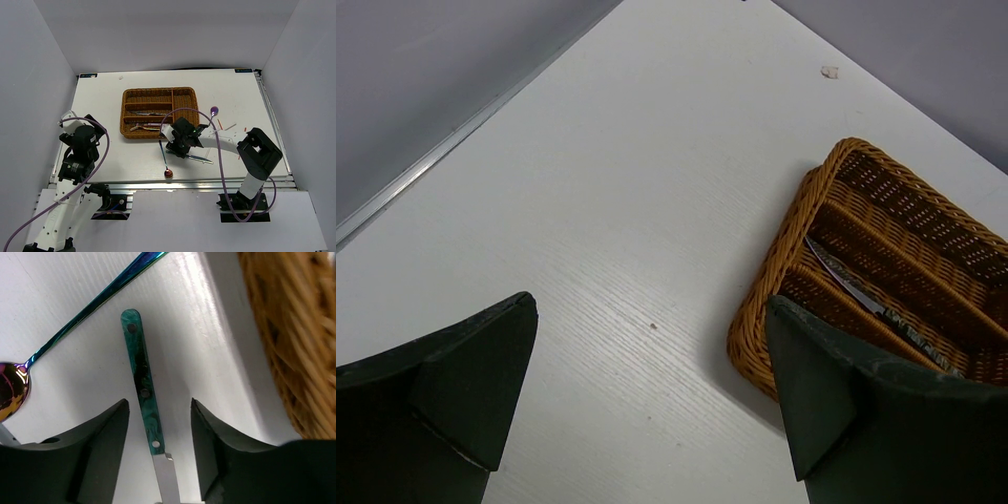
What's the sideways correction so the jaws line up with the tray @ (x=789, y=242)?
A. 118mm right
B. 118mm left
A.
would 87mm of forward travel leave the gripper short of the tray @ (x=789, y=242)
A. Yes
B. No
A.
